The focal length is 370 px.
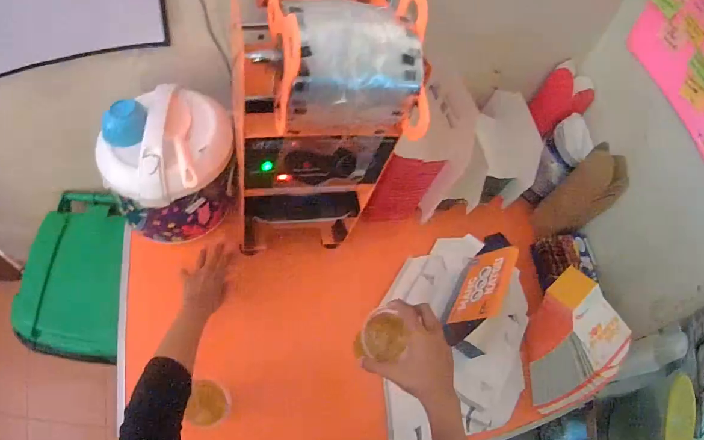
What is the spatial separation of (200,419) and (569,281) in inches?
29.96

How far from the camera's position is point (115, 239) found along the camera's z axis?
2.773ft

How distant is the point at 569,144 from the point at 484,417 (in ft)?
2.242

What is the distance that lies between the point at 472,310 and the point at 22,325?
1105 millimetres

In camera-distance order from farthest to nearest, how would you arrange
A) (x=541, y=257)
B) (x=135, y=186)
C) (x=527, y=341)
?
(x=541, y=257), (x=527, y=341), (x=135, y=186)

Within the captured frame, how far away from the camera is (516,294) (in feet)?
2.698

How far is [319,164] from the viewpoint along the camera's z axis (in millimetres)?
489

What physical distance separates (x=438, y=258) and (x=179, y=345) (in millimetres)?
575

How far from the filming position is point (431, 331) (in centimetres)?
46.3

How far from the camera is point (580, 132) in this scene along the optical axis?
32.75 inches

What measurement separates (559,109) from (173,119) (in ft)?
3.025

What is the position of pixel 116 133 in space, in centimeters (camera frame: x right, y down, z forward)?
(-37.0, -15.0, 49.8)

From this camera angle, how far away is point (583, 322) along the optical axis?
2.088 ft

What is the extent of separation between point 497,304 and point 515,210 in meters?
0.374

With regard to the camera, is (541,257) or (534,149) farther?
(541,257)

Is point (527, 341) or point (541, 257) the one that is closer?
point (527, 341)

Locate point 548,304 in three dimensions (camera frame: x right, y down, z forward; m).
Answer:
(0.447, 0.171, 0.721)

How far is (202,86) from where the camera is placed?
62.4cm

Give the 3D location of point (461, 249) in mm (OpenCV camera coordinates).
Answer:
(264, 66, 858)

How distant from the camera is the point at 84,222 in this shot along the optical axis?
2.727 ft

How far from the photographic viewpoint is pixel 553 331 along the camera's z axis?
2.284 ft

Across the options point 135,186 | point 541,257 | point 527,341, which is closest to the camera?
point 135,186
